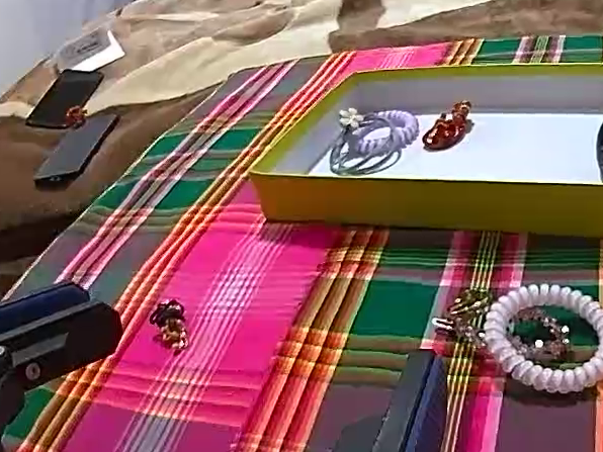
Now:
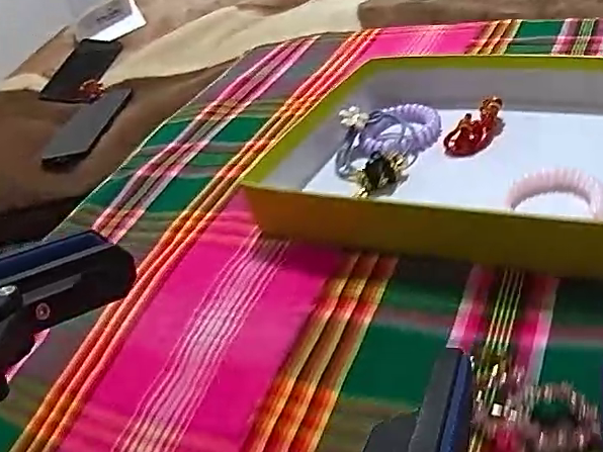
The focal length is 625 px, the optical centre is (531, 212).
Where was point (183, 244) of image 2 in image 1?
[195, 232]
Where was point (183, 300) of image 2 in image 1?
[200, 276]
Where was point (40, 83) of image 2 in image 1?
[27, 110]
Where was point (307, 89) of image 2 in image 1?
[294, 102]
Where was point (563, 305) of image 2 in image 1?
[532, 256]
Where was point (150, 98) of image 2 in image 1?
[137, 121]
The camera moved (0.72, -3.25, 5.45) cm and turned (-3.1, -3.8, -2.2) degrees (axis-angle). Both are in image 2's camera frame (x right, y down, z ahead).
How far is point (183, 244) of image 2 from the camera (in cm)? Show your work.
Same point in image 1: (195, 232)
Lens distortion: too large to triangulate
Depth by eye ≈ 31.4 cm
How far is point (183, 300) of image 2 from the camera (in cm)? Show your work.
Same point in image 1: (200, 276)
Lens distortion: too large to triangulate
Depth by eye ≈ 27.7 cm
